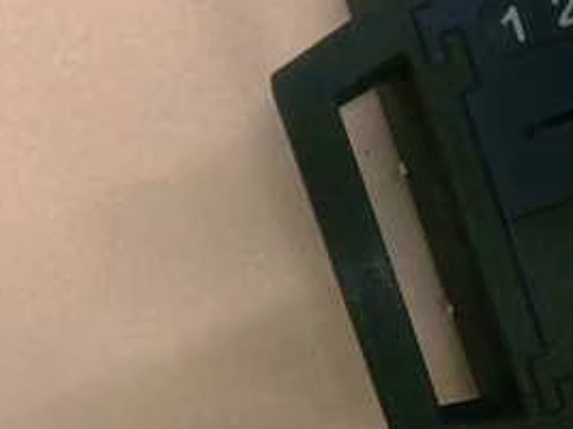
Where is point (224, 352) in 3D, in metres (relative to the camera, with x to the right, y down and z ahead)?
(-0.022, 0.050, 0.332)

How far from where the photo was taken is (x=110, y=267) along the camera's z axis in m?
0.334

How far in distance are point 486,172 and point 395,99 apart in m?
0.034

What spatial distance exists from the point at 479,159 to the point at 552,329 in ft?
0.164

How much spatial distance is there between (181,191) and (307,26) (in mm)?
73

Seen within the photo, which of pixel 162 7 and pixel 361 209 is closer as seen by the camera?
pixel 361 209

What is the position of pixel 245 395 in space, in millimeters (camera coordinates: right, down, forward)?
(-14, 66, 331)

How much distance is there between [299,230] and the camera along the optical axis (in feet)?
1.099

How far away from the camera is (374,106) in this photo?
304 mm

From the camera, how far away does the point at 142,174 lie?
0.336 m

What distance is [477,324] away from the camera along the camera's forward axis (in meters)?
0.262

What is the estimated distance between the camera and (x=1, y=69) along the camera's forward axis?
1.109ft

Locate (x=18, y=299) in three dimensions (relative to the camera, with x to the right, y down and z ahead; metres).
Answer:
(-0.095, 0.031, 0.333)

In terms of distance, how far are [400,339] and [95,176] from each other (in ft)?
0.457

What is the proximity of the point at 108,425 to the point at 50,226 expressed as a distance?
7.4cm

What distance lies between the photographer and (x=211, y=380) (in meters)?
0.332

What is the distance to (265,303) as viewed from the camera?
1.093 ft

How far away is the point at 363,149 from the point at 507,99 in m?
0.067

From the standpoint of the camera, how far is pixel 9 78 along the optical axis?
33.8 cm
